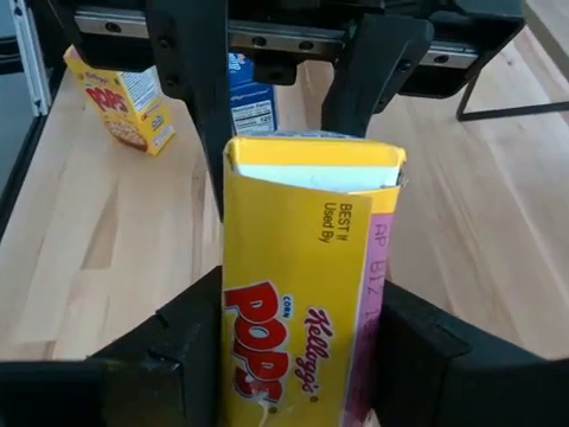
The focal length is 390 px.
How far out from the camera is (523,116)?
0.45m

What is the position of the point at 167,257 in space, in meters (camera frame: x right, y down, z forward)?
(-0.117, 0.044, 0.377)

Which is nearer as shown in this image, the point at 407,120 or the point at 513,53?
the point at 407,120

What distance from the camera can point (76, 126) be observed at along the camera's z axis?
0.49 meters

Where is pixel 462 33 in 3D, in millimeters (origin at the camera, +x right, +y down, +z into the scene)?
(73, -74, 163)

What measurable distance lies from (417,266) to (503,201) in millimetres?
116

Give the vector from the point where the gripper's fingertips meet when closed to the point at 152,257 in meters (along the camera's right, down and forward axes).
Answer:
(-0.135, 0.026, 0.268)

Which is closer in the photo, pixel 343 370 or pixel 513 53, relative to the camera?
pixel 343 370

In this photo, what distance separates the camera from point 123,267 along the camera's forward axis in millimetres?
373

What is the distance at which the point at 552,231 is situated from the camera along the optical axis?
37.1 cm

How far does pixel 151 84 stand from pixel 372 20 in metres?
0.32

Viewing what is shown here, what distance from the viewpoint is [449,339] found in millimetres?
66

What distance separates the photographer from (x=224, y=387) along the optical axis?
82 mm

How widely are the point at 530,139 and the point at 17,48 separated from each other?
2.362 feet

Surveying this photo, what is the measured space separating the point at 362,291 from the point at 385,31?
107 mm

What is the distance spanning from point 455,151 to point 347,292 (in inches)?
15.88

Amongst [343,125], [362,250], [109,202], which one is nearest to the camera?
[362,250]

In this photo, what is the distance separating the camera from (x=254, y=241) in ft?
0.24

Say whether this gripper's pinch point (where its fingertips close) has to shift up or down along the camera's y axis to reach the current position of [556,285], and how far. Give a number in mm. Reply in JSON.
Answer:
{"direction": "down", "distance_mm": 43}

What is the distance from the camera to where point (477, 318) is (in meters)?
0.33

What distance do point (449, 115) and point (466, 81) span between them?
29.9 centimetres

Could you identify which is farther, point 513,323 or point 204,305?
point 513,323

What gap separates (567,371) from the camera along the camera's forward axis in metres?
0.04

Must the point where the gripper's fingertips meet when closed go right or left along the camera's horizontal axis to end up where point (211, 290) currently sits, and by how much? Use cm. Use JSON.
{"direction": "left", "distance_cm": 1.9}

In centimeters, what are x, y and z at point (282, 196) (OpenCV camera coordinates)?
(0.0, -0.3, 7.2)

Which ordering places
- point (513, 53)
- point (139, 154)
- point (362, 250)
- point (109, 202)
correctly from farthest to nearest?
point (513, 53) > point (139, 154) > point (109, 202) > point (362, 250)

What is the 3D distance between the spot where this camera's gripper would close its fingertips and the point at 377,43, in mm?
93
